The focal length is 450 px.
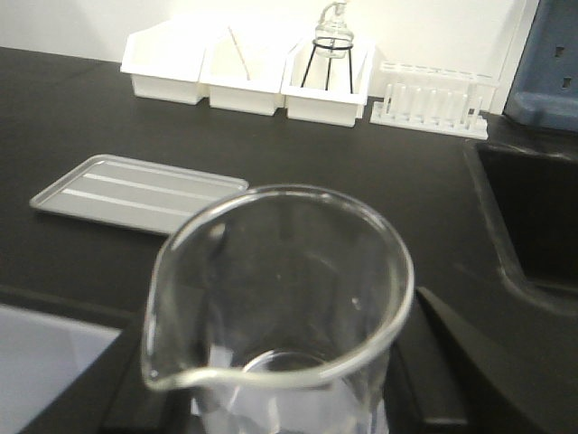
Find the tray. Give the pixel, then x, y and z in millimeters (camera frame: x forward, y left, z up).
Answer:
(136, 193), at (585, 198, 11)

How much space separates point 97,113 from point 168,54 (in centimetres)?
25.5

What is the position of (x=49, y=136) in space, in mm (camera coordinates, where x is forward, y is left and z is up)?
(728, 386, 108)

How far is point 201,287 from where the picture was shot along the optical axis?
11.2 centimetres

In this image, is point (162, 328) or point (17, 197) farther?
point (17, 197)

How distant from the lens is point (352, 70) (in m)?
0.911

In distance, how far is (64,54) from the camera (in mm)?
1134

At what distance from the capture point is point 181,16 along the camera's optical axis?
1.027 metres

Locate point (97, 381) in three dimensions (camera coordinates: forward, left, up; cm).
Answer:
(8.0, 3.4, -3.1)

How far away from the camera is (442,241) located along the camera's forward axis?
0.552 metres

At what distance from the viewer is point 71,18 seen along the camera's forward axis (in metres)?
1.082

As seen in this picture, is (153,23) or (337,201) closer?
(337,201)

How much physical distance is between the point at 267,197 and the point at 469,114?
84.5 cm

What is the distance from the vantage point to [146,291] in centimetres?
44.2

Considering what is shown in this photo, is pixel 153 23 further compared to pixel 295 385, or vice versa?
pixel 153 23

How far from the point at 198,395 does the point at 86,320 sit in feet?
1.274

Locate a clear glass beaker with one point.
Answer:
[280, 298]

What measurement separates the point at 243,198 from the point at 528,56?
962mm

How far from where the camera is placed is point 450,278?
0.494 m
